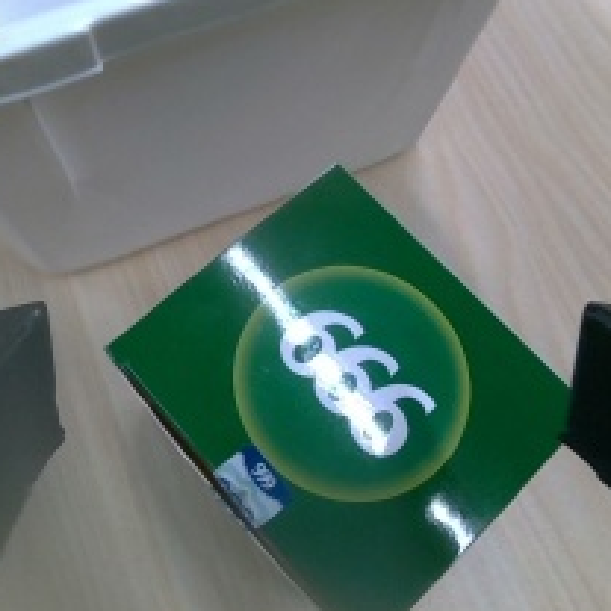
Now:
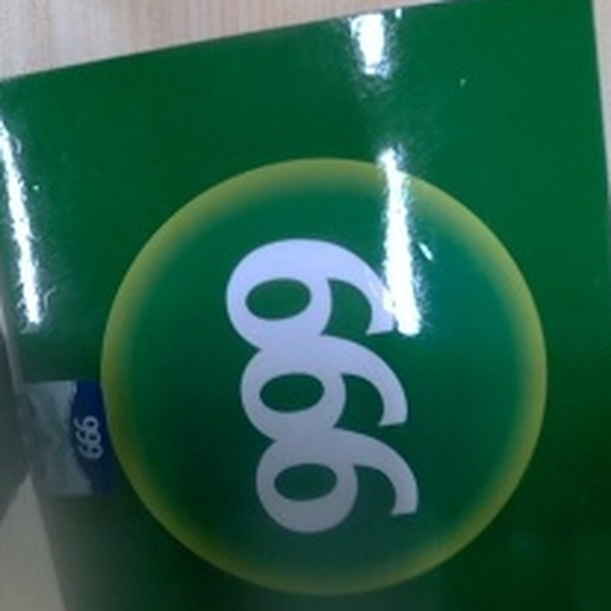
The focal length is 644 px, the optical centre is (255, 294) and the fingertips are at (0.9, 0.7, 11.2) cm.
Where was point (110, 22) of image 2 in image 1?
[118, 305]
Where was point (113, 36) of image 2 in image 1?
[122, 313]
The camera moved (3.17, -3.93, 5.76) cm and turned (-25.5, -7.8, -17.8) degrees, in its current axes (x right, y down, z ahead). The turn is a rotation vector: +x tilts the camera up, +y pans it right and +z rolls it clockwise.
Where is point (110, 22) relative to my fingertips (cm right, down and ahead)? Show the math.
In image 1: (118, 305)
Lens distortion: small
Without the rotation = (118, 305) rotated by (25.5, 7.8, 17.8) degrees = (249, -27)
Disparity in x = 249 - 110 = 139 px
Pixels from centre = 249 - 255 = -6 px
Depth = (focal length * move right - pixels from centre * move ahead) / disparity = (644 * 3.17 - (-6) * 5.76) / 139 = (2041.48 - (-34.56)) / 139 = 2076.04 / 139 = 14.9 cm
Right of the camera = (x - centre x) * depth / focal length = (110 - 255) * 14.9 / 644 = -3.4 cm
Down from the camera = (y - centre y) * depth / focal length = (22 - 294) * 14.9 / 644 = -6.3 cm
Offset = (right, down, depth) - fingertips = (-3.4, -6.3, 14.9) - (0.9, 0.7, 11.2) = (-4.3, -7.0, 3.7) cm
If I closed now, would that point be between the fingertips? no
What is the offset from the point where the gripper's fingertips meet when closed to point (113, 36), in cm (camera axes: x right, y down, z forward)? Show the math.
In image 1: (122, 313)
Lens distortion: small
Without the rotation = (122, 313) rotated by (25.5, 7.8, 17.8) degrees = (251, -16)
Disparity in x = 251 - 113 = 138 px
Pixels from centre = 251 - 255 = -4 px
Depth = (focal length * move right - pixels from centre * move ahead) / disparity = (644 * 3.17 - (-4) * 5.76) / 138 = (2041.48 - (-23.04)) / 138 = 2064.52 / 138 = 15.0 cm
Right of the camera = (x - centre x) * depth / focal length = (113 - 255) * 15.0 / 644 = -3.3 cm
Down from the camera = (y - centre y) * depth / focal length = (36 - 294) * 15.0 / 644 = -6.0 cm
Offset = (right, down, depth) - fingertips = (-3.3, -6.0, 15.0) - (0.9, 0.7, 11.2) = (-4.2, -6.7, 3.8) cm
If I closed now, would that point be between the fingertips? no
